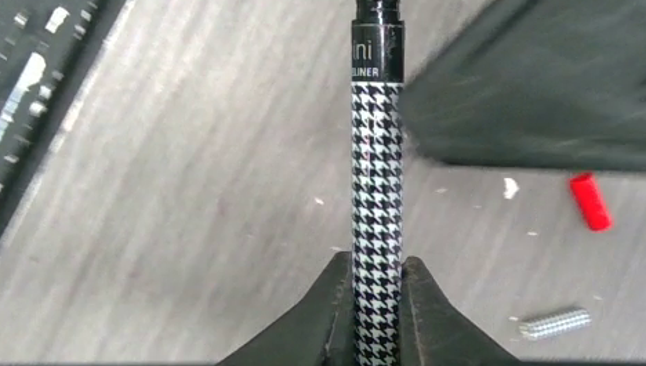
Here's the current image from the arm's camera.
Operator: Find the distance between point (x=249, y=83) and the camera.
a) 2 in b) 10 in c) 5 in
Robot: b
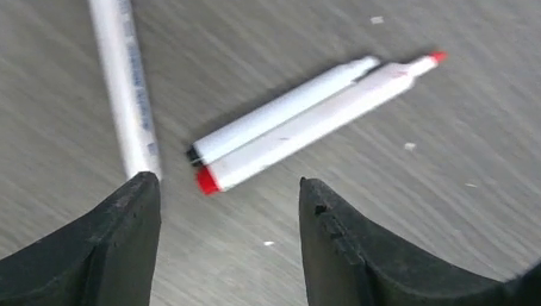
Operator: Find the distance between point (x=80, y=108) and the camera.
a) 5 in b) 11 in c) 7 in d) 17 in
Robot: c
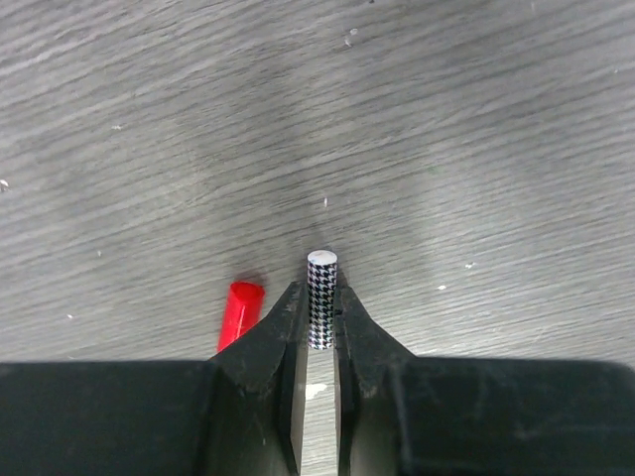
Operator: Find the distance between point (x=612, y=179) and the camera.
a) 5 in b) 2 in c) 7 in d) 3 in
Robot: a
